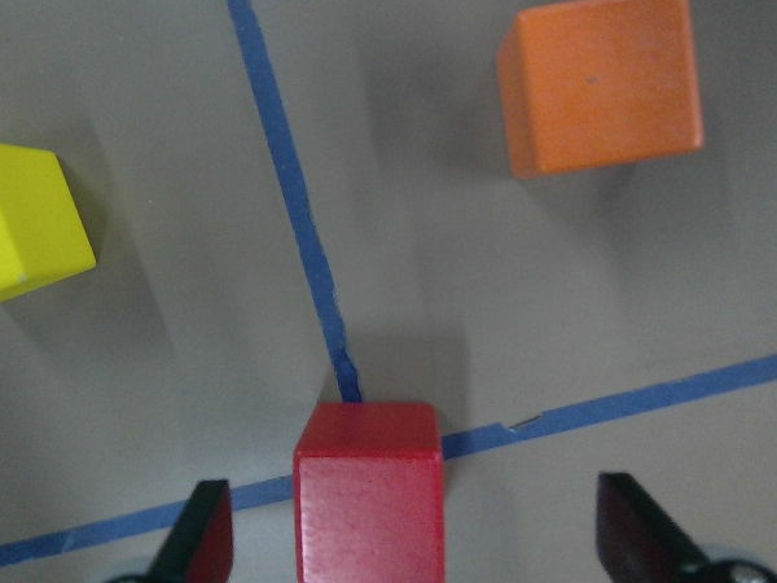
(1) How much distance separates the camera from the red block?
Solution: 198 mm.
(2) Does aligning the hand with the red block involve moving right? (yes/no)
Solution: No.
